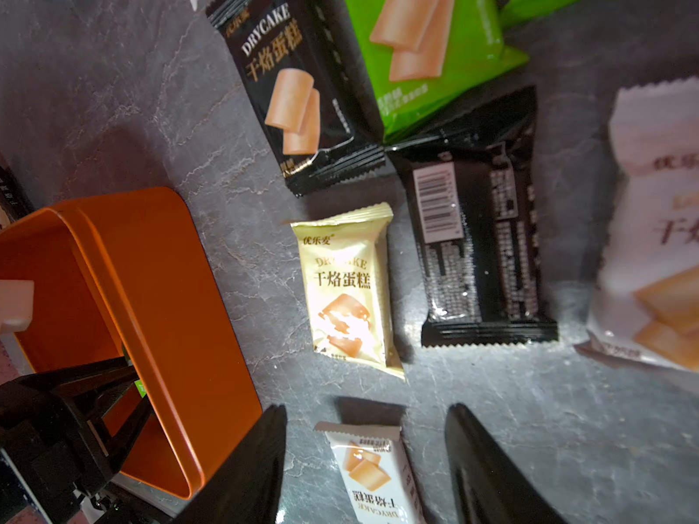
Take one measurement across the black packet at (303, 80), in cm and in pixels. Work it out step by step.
Actual size ≈ 4.4 cm
Edge pixels: (252, 105), (342, 62)
Apparent size = √((342 − 252)² + (105 − 62)²) = 100 px
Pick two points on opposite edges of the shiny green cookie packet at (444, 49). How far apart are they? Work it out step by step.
Actual size ≈ 4.4 cm
Edge pixels: (367, 71), (501, 34)
Apparent size = √((501 − 367)² + (71 − 34)²) = 139 px
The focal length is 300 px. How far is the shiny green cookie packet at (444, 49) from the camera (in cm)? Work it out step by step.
Depth = focal length × actual size ÷ apparent size = 300 × 4.4 ÷ 139 = 9.5 cm
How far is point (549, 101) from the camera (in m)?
0.100
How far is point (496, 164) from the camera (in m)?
0.102
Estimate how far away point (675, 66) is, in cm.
8.5
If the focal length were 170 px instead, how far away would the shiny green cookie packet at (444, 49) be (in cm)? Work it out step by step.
Depth = focal length × actual size ÷ apparent size = 170 × 4.4 ÷ 139 = 5.4 cm
